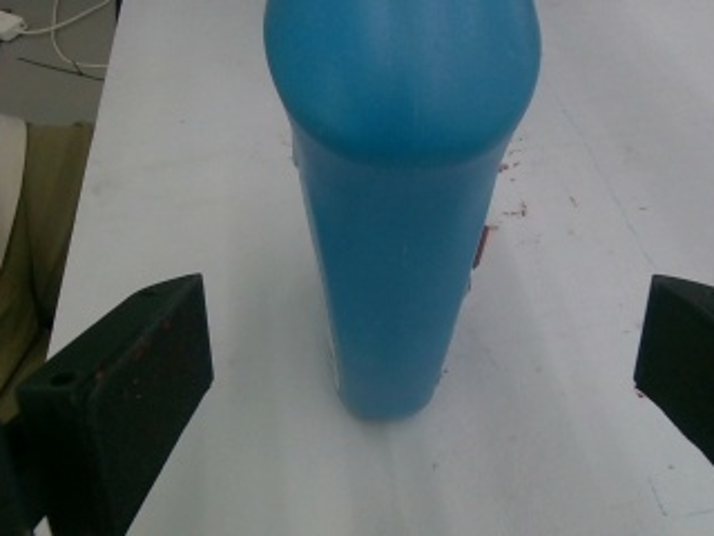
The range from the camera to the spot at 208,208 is 0.272 meters.
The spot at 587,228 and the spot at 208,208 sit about 0.209 meters from each other.
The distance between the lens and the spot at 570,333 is 0.226 meters.
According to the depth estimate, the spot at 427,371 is 0.163 meters from the camera.
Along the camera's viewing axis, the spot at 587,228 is 0.259 meters out.
